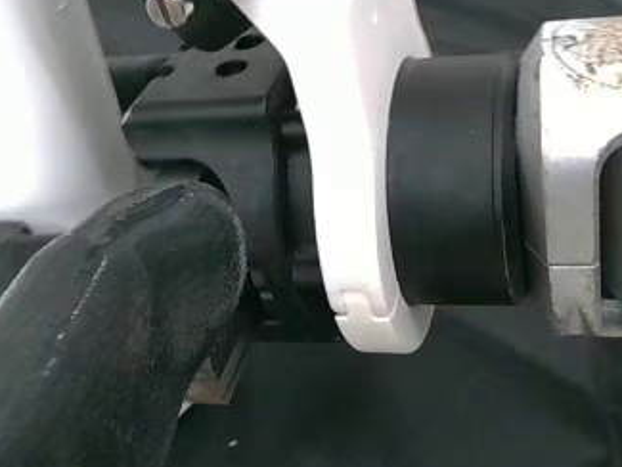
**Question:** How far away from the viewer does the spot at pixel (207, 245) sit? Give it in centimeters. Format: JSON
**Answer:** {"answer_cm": 9.3}

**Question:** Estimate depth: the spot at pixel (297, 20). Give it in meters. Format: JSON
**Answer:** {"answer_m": 0.110}

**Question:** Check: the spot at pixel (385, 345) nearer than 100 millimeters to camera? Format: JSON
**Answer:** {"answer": false}

